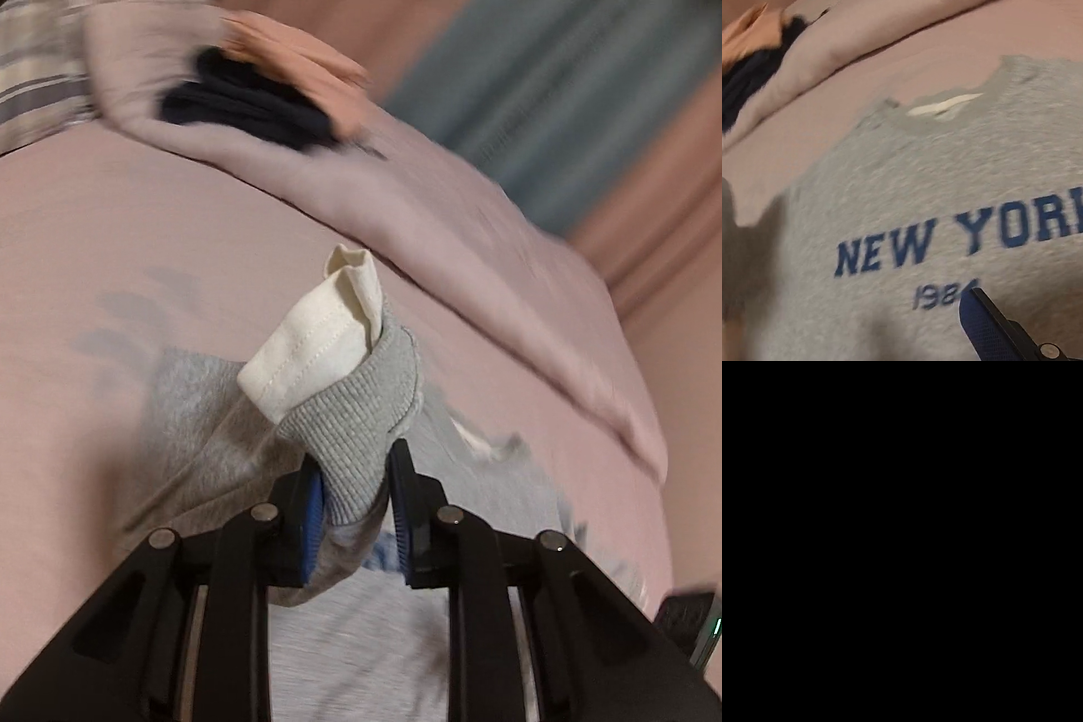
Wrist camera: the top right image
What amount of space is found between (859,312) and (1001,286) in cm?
10.0

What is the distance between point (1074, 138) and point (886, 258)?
0.528 feet

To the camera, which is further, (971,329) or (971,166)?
(971,166)

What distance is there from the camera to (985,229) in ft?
0.57

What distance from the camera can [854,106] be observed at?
0.37 metres

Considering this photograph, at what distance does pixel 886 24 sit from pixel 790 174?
26.8 centimetres

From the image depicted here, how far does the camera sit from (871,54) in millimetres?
449

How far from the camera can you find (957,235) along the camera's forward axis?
183 millimetres

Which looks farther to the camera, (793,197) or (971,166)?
(793,197)

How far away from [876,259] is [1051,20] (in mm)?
321

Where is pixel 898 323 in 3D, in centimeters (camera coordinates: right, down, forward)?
(0.1, 8.9, 16.5)

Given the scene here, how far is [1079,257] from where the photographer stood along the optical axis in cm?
13.2

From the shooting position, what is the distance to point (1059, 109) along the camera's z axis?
192 mm

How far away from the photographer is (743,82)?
512 mm

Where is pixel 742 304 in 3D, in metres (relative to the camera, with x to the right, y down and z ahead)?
(-0.170, 0.135, 0.254)

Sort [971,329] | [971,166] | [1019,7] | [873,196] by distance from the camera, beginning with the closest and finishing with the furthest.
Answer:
[971,329]
[971,166]
[873,196]
[1019,7]

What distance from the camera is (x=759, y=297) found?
0.807ft

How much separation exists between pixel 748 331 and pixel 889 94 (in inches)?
12.22

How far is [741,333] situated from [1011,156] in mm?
298

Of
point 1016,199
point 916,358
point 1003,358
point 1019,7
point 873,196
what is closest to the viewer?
point 1003,358

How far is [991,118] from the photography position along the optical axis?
22.5cm

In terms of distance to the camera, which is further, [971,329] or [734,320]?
[734,320]

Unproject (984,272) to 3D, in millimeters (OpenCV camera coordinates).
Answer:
(50, 52, 158)
